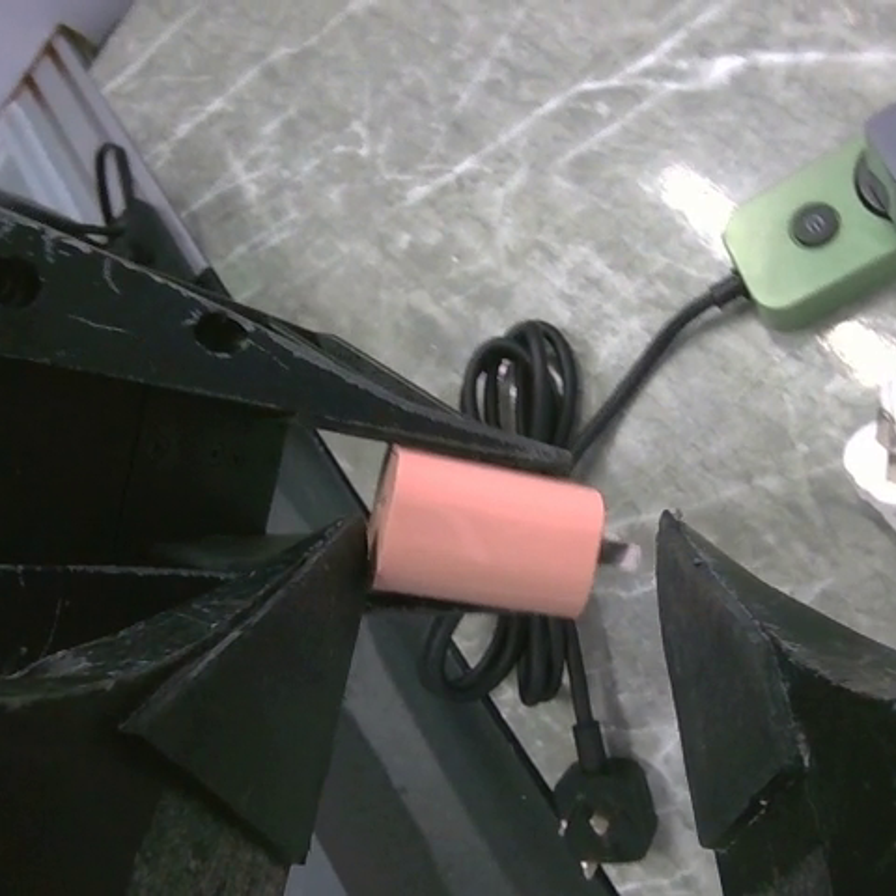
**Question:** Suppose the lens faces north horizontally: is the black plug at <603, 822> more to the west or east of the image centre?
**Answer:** East

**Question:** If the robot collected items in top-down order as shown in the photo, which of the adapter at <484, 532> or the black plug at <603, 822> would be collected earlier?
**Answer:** The adapter

